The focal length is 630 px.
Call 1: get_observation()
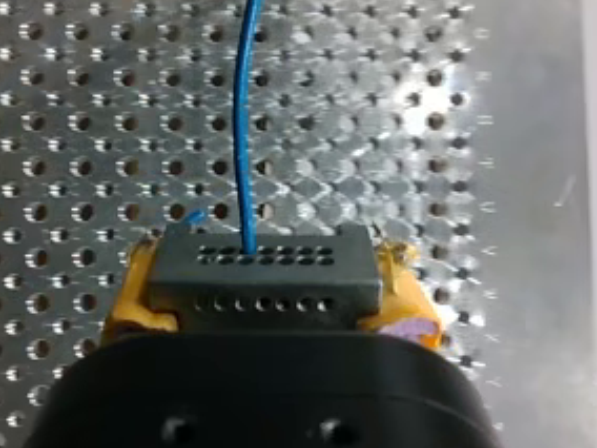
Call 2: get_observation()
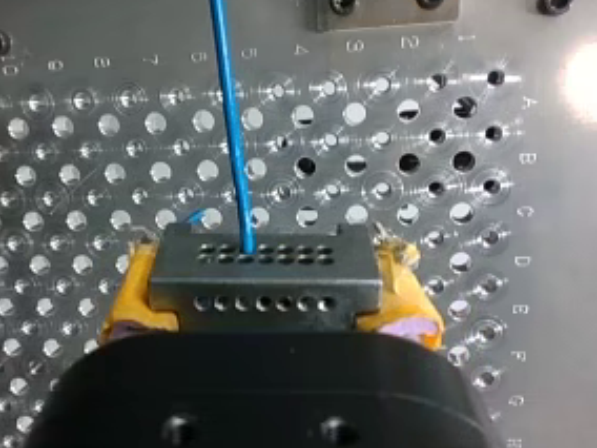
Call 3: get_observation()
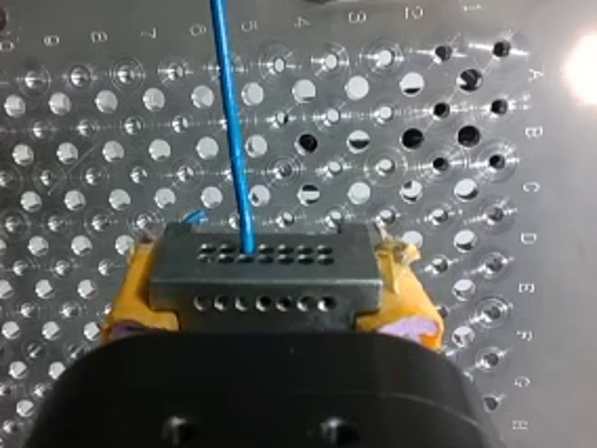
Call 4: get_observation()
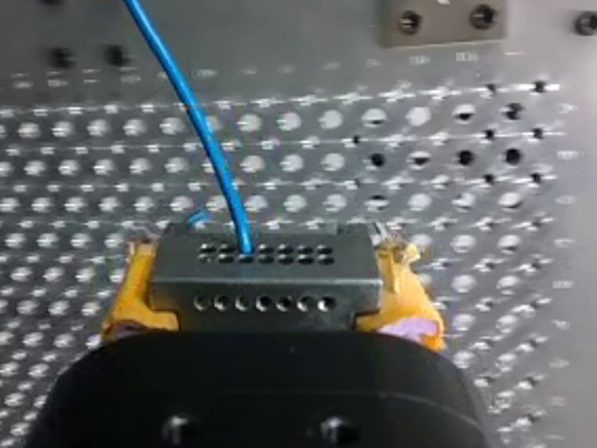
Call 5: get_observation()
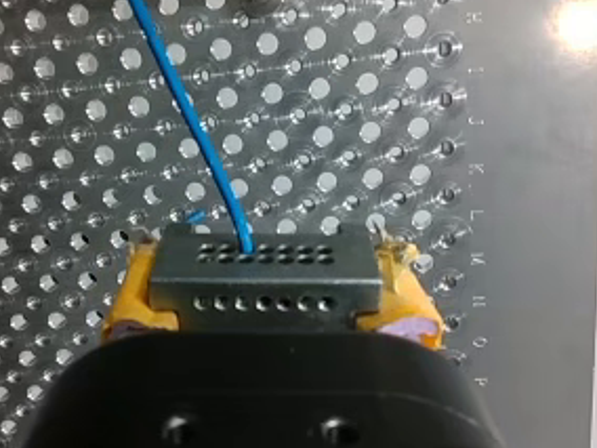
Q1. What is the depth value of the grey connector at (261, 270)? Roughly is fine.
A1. Around 0.12 metres.

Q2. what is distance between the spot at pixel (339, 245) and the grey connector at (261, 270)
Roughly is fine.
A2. Around 0.02 metres.

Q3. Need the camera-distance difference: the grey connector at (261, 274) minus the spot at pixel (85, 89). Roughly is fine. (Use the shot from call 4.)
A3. Around -0.20 metres.

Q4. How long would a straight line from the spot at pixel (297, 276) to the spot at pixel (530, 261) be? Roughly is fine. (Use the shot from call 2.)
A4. Around 0.17 metres.

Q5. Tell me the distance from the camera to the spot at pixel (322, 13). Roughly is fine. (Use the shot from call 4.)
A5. Around 0.29 metres.

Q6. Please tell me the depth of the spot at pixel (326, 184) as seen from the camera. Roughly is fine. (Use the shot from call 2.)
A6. Around 0.26 metres.

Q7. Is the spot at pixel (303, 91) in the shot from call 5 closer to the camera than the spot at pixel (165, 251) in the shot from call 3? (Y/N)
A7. N.

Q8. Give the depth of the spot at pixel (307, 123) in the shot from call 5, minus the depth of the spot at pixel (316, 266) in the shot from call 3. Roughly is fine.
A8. 0.15 metres.

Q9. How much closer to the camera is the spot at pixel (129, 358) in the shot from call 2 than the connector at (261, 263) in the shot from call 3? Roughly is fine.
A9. 0.04 metres.

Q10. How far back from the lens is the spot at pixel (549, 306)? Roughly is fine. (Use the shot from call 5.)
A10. Around 0.29 metres.

